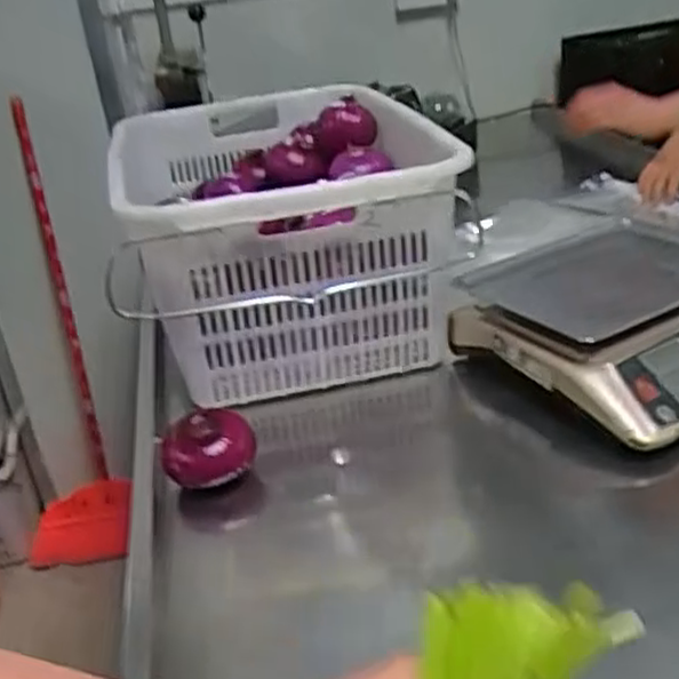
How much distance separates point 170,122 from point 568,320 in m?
0.688

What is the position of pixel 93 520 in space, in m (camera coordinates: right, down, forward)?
(-0.595, 0.437, 1.984)

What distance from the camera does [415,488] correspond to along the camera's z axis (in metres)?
1.040

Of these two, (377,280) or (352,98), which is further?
(352,98)

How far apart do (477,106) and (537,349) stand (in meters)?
1.202

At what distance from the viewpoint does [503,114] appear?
6.666 feet

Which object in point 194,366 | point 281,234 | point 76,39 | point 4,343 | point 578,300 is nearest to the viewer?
point 281,234

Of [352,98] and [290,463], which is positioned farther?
[352,98]

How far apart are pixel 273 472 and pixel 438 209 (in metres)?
0.386

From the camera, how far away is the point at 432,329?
1.072 meters

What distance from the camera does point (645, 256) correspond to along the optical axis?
1.126 meters

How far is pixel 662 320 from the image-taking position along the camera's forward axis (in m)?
1.011

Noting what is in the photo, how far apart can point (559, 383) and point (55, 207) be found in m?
1.155

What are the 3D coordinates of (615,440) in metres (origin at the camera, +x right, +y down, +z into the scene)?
(0.310, 0.114, 0.931)

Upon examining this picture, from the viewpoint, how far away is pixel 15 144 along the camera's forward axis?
1700mm

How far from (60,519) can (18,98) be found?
99.5 cm

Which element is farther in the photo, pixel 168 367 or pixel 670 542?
pixel 168 367

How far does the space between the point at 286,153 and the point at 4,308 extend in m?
1.061

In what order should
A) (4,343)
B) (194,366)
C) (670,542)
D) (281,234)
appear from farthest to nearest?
(4,343) → (194,366) → (281,234) → (670,542)

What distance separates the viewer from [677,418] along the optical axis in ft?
3.019

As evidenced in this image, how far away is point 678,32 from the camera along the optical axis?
205.9 centimetres

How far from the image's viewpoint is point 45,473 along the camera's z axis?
215.3cm

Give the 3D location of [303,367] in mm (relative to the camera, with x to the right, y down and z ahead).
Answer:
(-47, 37, 1076)
